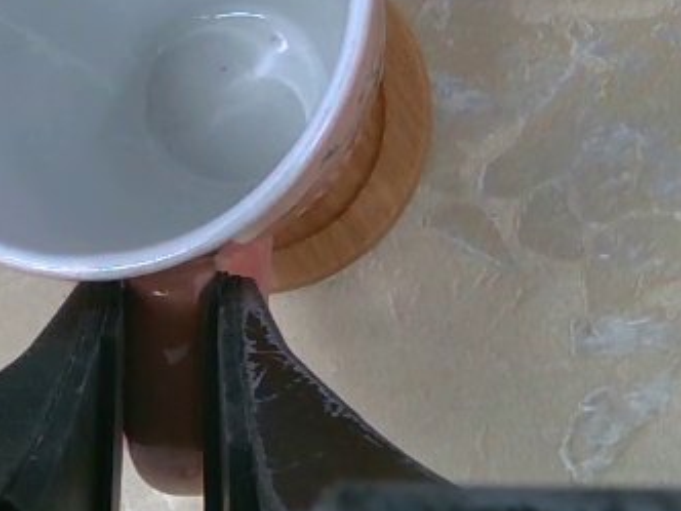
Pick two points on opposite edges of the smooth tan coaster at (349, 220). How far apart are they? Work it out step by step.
True size ≈ 6.3 cm
Opposite edges: (311, 284), (422, 53)
Size in pixels = √((422 − 311)² + (284 − 53)²) = 256 px
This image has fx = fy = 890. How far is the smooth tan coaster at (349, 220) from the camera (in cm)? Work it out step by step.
Depth = focal length × true size ÷ size in pixels = 890 × 6.3 ÷ 256 = 21.9 cm
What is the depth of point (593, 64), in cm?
21.2
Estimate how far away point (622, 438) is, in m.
0.200
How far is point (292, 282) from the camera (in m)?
0.218
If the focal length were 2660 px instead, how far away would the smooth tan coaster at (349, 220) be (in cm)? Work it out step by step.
Depth = focal length × true size ÷ size in pixels = 2660 × 6.3 ÷ 256 = 65.5 cm
